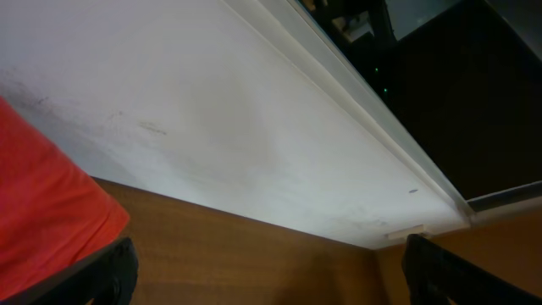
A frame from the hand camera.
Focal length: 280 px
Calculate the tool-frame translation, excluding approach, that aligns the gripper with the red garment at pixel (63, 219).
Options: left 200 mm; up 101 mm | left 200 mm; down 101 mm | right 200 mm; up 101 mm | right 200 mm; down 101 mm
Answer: left 200 mm; down 101 mm
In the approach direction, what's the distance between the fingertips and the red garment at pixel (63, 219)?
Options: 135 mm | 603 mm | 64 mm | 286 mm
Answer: 135 mm
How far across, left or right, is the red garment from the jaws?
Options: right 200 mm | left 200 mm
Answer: left 200 mm
